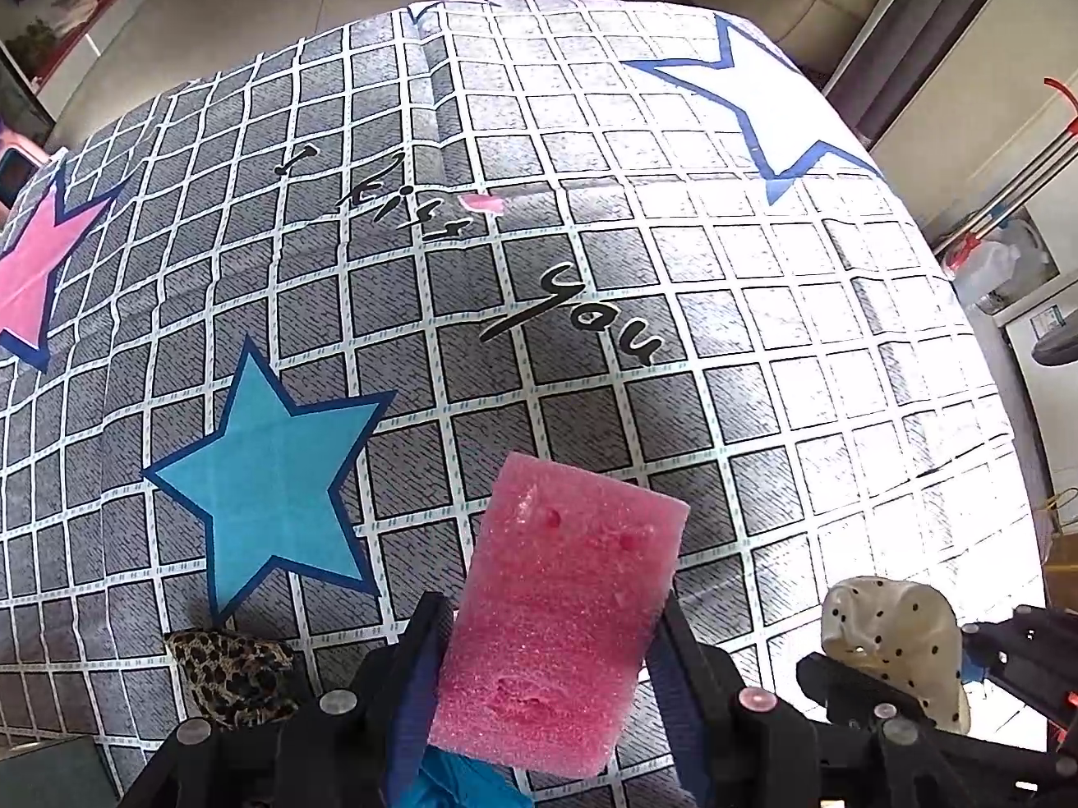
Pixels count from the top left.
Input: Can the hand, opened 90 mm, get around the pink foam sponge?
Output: yes
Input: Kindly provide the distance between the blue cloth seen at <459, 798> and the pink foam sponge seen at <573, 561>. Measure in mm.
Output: about 100 mm
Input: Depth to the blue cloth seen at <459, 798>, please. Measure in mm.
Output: about 139 mm
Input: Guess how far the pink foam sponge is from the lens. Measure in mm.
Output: about 103 mm
